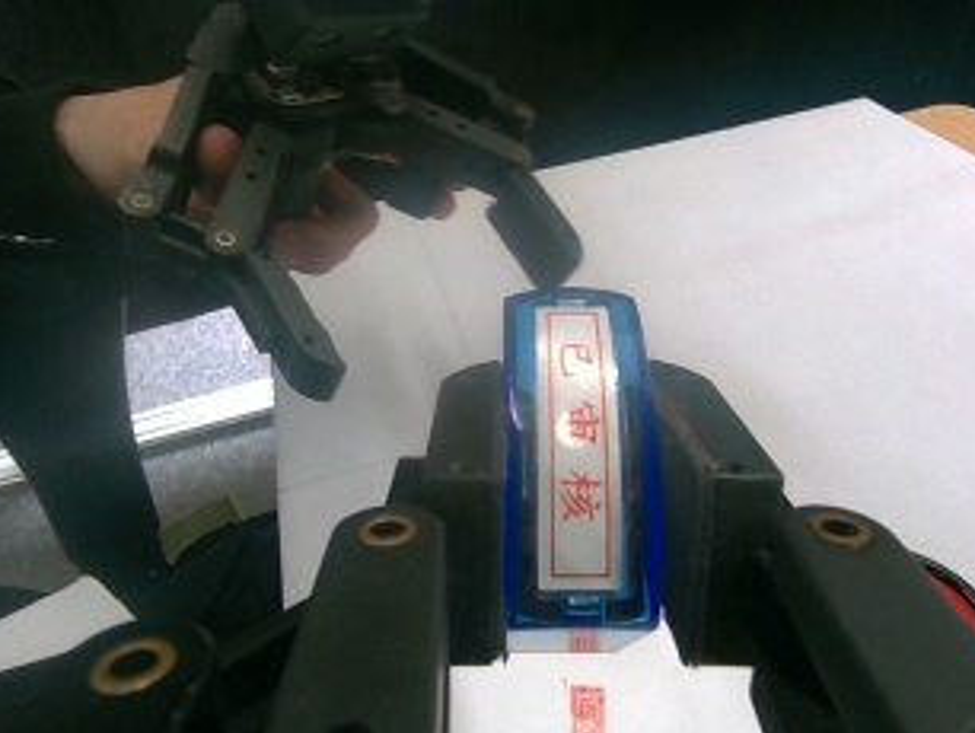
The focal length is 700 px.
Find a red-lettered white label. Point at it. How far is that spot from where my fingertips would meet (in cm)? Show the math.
Where the fingertips would meet: pixel (563, 421), depth ≈ 11.2 cm
Red-lettered white label: pixel (578, 371), depth ≈ 9.1 cm
Forward = object depth − fingertip depth = 9.1 − 11.2 = -2.1 cm
Right of the fingertips ≈ 0.0 cm
Down from the fingertips ≈ -0.8 cm
Total distance = √(forward² + right² + down²) = √((-2.1)² + 0.0² + (-0.8)²) = 2.2 cm
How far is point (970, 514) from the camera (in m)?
0.280
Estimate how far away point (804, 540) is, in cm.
6.9
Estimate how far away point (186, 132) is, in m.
0.194
